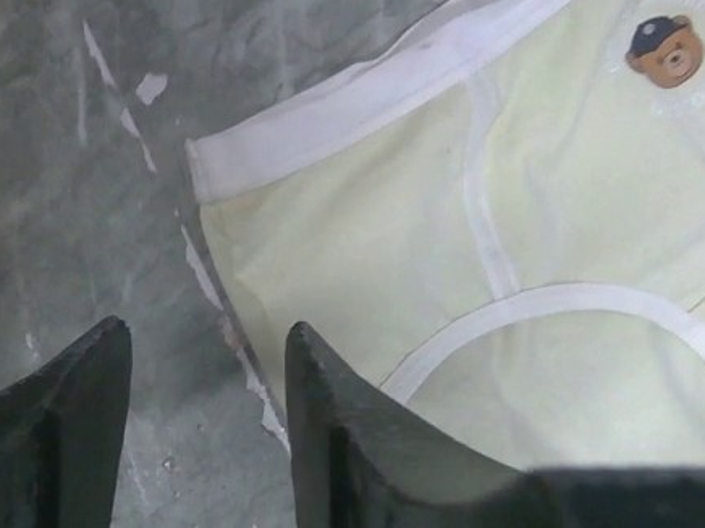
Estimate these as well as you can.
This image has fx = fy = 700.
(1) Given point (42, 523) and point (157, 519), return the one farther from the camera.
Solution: point (157, 519)
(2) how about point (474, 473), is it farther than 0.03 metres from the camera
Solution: Yep.
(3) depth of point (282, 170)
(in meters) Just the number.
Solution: 0.190
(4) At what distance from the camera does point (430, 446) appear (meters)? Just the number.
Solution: 0.085
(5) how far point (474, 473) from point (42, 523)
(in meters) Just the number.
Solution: 0.057
